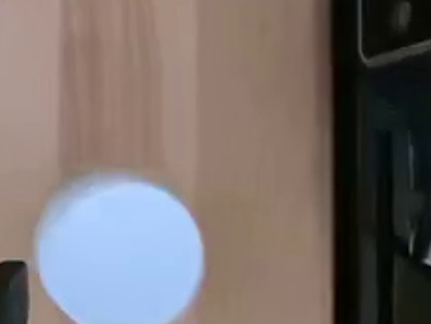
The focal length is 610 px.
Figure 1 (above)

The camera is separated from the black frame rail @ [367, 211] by twenty-two centimetres.
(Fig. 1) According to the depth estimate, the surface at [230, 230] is twenty-one centimetres from the camera.
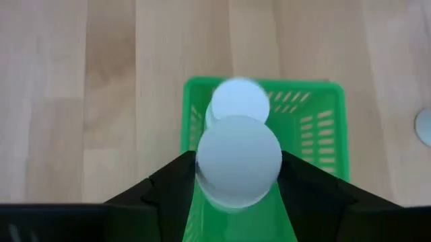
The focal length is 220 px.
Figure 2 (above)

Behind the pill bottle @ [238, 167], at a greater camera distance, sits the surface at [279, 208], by ten centimetres.
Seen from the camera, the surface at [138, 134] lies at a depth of twenty centimetres.
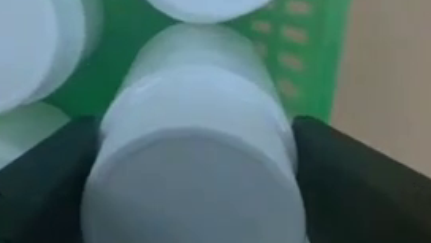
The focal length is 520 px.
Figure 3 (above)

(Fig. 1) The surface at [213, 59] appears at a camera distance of twenty-two centimetres.
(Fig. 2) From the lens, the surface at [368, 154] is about twenty centimetres away.
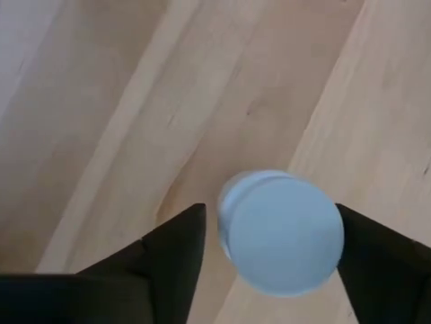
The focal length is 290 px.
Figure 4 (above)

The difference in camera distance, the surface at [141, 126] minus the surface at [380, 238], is eight centimetres.
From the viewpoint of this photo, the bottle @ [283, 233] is nine centimetres away.
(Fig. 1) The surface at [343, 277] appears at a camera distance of twenty-two centimetres.
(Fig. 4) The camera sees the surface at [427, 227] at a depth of fifteen centimetres.
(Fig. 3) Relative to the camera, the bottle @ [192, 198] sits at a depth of eight centimetres.
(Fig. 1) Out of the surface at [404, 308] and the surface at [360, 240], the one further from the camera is the surface at [360, 240].
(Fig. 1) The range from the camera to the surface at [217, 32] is twenty-two centimetres.
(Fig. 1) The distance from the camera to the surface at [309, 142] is twenty-two centimetres.
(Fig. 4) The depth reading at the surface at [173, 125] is fifteen centimetres.
